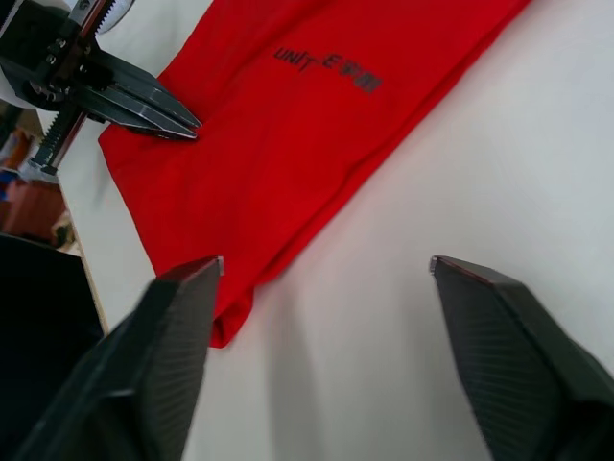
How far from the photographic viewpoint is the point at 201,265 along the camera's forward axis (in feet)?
0.303

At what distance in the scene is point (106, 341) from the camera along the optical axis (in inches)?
2.46

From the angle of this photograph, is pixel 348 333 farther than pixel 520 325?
Yes

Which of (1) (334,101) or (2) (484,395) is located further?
(1) (334,101)

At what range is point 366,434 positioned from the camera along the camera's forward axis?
0.108m

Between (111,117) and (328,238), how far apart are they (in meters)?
0.138

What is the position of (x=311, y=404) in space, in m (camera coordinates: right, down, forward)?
(0.001, 0.057, 0.122)

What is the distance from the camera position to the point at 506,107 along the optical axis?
117 millimetres

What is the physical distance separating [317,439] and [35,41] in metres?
0.217

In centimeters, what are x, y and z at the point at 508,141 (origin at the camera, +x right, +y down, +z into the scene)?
(6.1, -2.6, 11.4)

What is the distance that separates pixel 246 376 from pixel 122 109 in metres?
0.150

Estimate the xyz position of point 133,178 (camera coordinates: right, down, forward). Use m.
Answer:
(-0.098, -0.028, 0.211)

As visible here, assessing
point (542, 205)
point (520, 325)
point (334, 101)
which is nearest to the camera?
point (520, 325)

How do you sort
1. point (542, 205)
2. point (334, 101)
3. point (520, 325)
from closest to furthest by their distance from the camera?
point (520, 325)
point (542, 205)
point (334, 101)

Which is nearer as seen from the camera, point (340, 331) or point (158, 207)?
point (340, 331)

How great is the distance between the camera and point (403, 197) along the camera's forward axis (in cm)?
12.6

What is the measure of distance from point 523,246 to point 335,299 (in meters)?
0.060

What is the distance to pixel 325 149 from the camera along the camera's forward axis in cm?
14.8

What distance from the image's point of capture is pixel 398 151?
0.134 meters

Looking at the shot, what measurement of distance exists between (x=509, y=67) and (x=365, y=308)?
0.090 meters

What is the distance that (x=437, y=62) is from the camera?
0.135m

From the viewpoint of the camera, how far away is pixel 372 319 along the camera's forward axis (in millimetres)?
118

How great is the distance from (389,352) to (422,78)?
0.317ft
